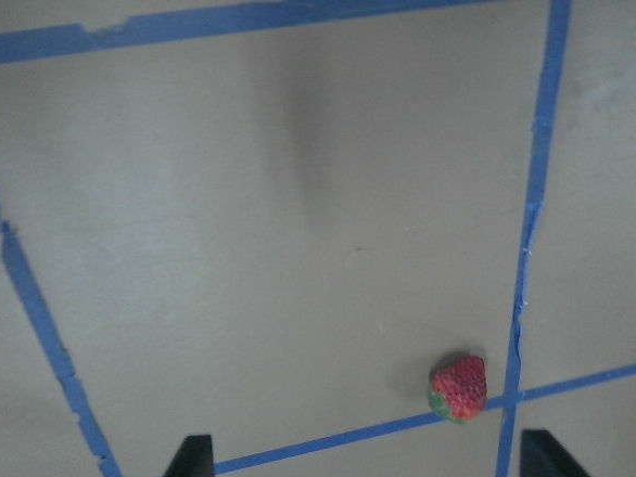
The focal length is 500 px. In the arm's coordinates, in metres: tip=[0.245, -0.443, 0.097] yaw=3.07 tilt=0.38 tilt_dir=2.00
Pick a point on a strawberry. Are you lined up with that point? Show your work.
Strawberry: pixel (457, 390)
Where the gripper would land: (310, 292)
Gap right in the image ≈ 0.074 m
Gap up in the image ≈ -0.060 m
Image right, in the arm's axes = (cos(yaw), sin(yaw)) = (cos(3.07), sin(3.07)) = (-0.997, 0.072)
Image up, in the arm's axes = (-sin(yaw), cos(yaw)) = (-0.072, -0.997)
Move = gap right × image right + gap up × image up = 0.074 × (-0.997, 0.072) + (-0.060) × (-0.072, -0.997) = (-0.069, 0.065) m
Target = tip + move = (0.245, -0.443) + (-0.069, 0.065) = (0.176, -0.378) m
Distance to move = √((-0.069)² + 0.065²) = 0.095 m
Lined up (within 0.02 m)? 0.095 ≥ 0.02, so no
